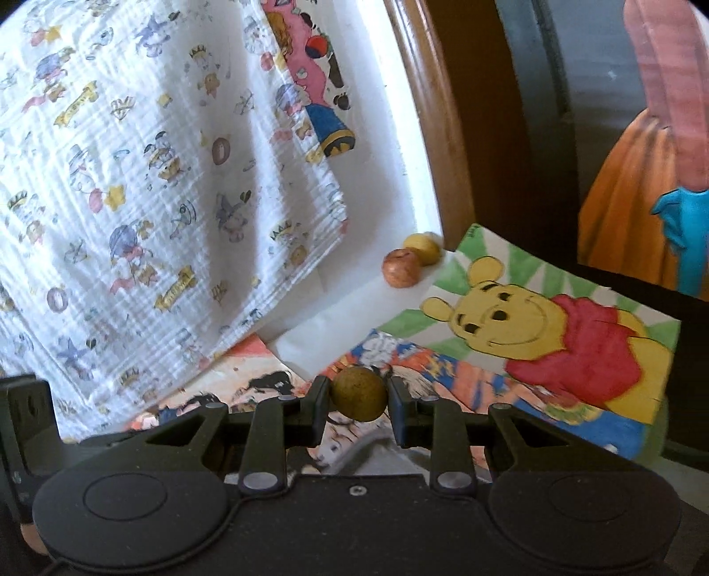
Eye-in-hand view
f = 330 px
Operator: At which pixel can you see a yellow fruit, and how far away, in centimeters?
Robot: (x=422, y=246), 56.5 cm
Operator: Can the camera see the white printed cloth right now? Return a boolean.
Robot: True
Operator: Where along the depth axis is pixel (x=492, y=233), counting from the camera? Answer in centimeters. Digits only.
Robot: 50.6
Operator: Give a pixel on a small brown fruit, and its distance along the optical axis in centimeters.
Robot: (x=359, y=394), 13.1 cm
